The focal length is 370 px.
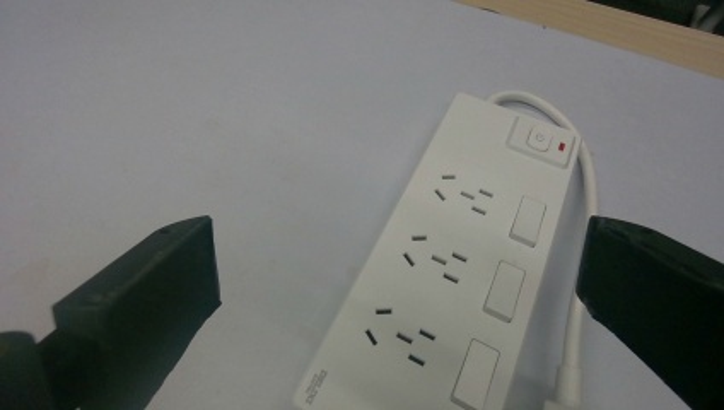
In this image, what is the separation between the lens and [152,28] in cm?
33.0

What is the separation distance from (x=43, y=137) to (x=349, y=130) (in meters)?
0.224

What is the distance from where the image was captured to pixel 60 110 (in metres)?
0.283

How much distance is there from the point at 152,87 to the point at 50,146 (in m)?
0.082

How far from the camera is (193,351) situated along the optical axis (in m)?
0.198

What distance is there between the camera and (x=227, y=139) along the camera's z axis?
268mm

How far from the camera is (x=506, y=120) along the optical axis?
24.1cm

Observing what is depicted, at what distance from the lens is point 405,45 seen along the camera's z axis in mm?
315

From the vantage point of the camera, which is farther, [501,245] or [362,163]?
[362,163]

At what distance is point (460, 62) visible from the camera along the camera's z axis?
30.4cm

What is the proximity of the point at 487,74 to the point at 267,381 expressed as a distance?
26.8 cm

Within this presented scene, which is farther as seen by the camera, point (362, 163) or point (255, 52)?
point (255, 52)

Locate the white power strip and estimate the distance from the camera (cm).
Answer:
(444, 282), 19.0 cm

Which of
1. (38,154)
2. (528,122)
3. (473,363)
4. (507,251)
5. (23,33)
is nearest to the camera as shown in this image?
(473,363)

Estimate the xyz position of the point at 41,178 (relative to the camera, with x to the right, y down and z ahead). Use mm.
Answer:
(-219, -18, 253)

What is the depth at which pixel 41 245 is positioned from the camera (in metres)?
0.228

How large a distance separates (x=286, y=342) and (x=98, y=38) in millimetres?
317

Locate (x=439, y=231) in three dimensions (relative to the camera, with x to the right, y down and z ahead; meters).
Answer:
(0.043, 0.015, 0.204)
